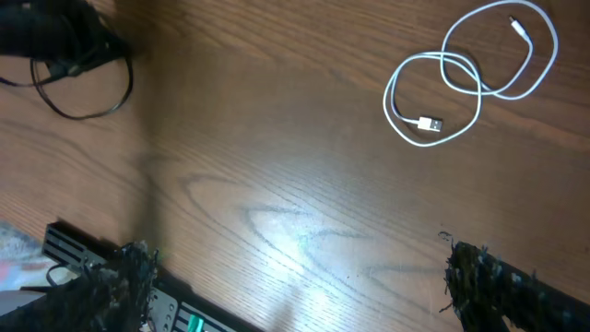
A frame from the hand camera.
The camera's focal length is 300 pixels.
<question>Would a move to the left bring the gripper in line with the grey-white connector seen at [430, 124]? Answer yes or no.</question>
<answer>no</answer>
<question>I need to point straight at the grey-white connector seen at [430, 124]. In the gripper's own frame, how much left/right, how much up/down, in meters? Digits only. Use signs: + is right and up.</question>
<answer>0.166, -0.035</answer>
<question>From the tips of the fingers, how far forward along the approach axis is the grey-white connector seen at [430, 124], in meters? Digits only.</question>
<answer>0.277</answer>
